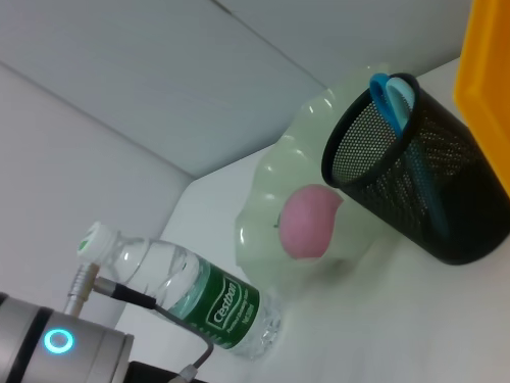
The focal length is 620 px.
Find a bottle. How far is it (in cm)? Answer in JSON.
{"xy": [239, 317], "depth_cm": 51.5}
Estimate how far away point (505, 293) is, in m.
0.359
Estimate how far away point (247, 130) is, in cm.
81.1
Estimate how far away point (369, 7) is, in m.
0.541
